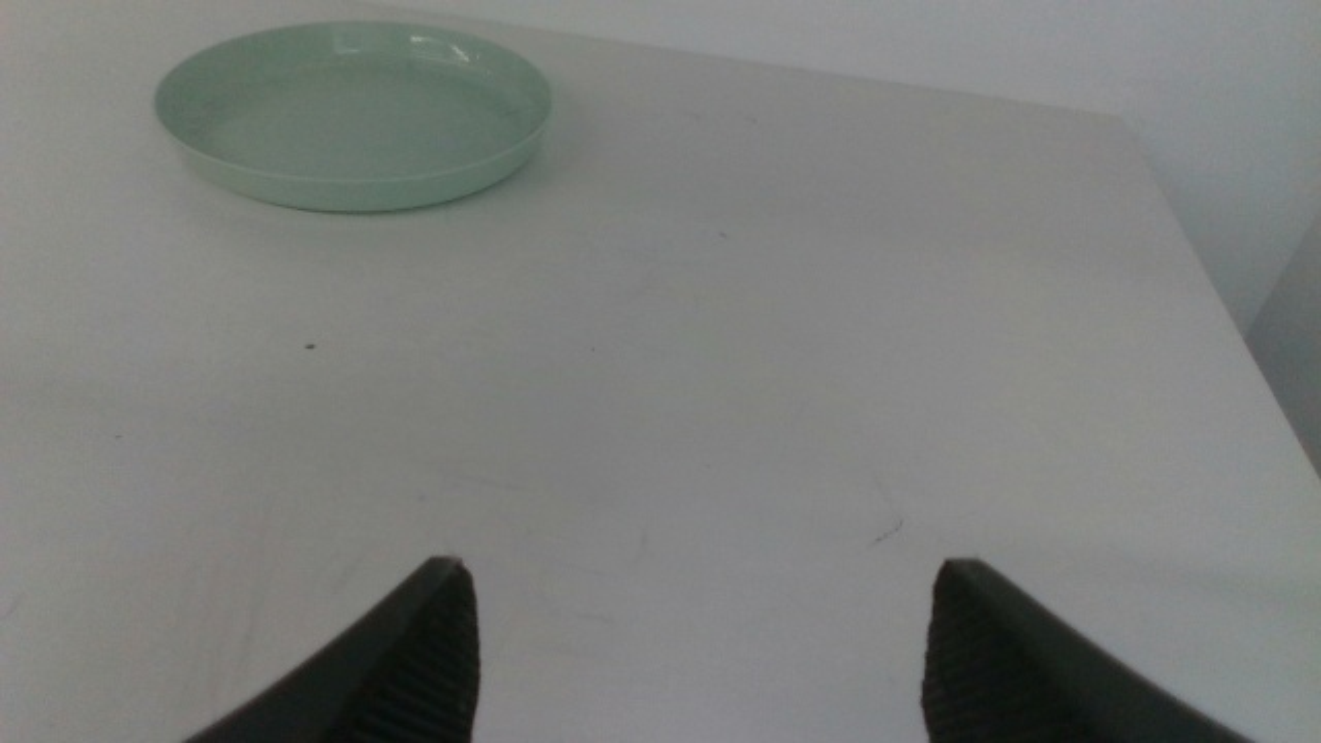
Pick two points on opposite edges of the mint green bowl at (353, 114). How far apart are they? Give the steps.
Actual size ≈ 18.0 cm
Opposite edges: (157, 116), (550, 116)
Size in pixels = 550 - 157 = 393 px
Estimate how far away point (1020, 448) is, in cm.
33.2
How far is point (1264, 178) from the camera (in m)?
0.602
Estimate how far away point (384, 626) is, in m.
0.094
